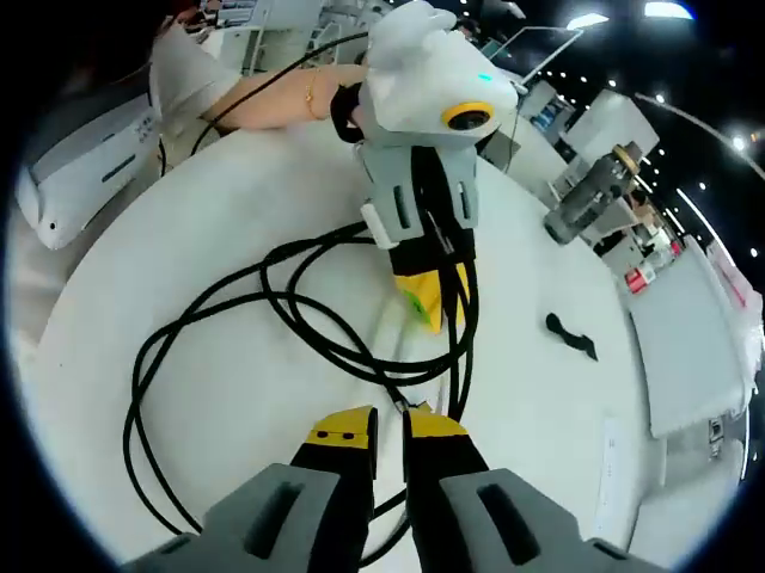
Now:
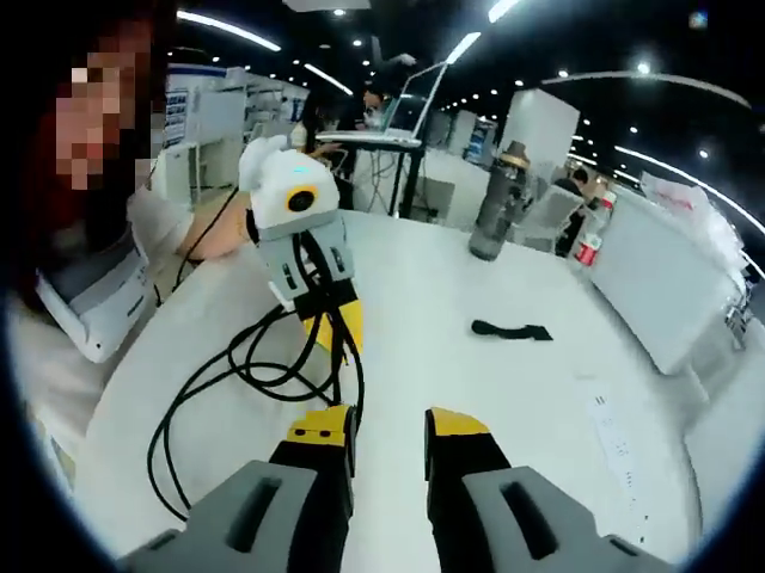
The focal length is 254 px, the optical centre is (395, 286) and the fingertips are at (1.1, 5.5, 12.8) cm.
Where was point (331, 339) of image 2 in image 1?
[439, 305]
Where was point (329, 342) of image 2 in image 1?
[435, 306]
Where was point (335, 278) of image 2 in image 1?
[459, 225]
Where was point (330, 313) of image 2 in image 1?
[441, 271]
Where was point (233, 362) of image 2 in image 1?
[268, 284]
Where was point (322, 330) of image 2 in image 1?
[425, 287]
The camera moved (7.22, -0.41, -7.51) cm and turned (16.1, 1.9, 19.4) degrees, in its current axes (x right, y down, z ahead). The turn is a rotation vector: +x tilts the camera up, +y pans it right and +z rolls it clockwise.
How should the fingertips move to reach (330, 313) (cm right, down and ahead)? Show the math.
In image 1: (441, 271)
Lens distortion: small
With the camera's turn undone = (441, 271) rotated by (-16.1, -1.9, -19.4) degrees = (438, 328)
Disparity in x = 438 - 330 = 108 px
Pixels from centre = 438 - 395 = 43 px
Depth = (focal length * move right - pixels from centre * move ahead) / disparity = (254 * 7.22 - 43 * (-7.51)) / 108 = (1833.88 - (-322.93)) / 108 = 2156.81 / 108 = 20.0 cm
Right of the camera = (x - centre x) * depth / focal length = (330 - 395) * 20.0 / 254 = -5.1 cm
Down from the camera = (y - centre y) * depth / focal length = (313 - 286) * 20.0 / 254 = 2.1 cm
Offset = (right, down, depth) - fingertips = (-5.1, 2.1, 20.0) - (1.1, 5.5, 12.8) = (-6.2, -3.4, 7.2) cm
Between the fingers? no
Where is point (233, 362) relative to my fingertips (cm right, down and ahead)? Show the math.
In image 1: (268, 284)
Lens distortion: too large to triangulate
Estimated depth ~ 20.5 cm
Right of the camera ~ -16.0 cm
Down from the camera ~ 7.5 cm
Offset = (right, down, depth) - fingertips = (-16.0, 7.5, 20.5) - (1.1, 5.5, 12.8) = (-17.1, 2.0, 7.7) cm
Between the fingers? no
